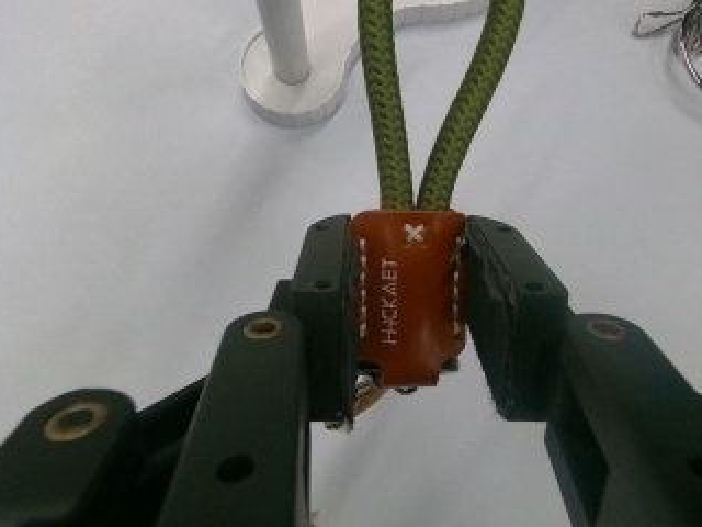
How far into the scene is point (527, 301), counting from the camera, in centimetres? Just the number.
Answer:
7.4
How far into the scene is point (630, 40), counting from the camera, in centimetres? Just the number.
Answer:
28.3
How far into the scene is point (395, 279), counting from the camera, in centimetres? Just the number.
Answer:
9.6
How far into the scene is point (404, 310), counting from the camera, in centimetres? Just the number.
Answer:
9.6
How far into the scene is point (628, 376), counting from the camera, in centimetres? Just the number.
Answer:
6.2
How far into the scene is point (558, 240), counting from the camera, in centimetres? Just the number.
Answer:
26.2
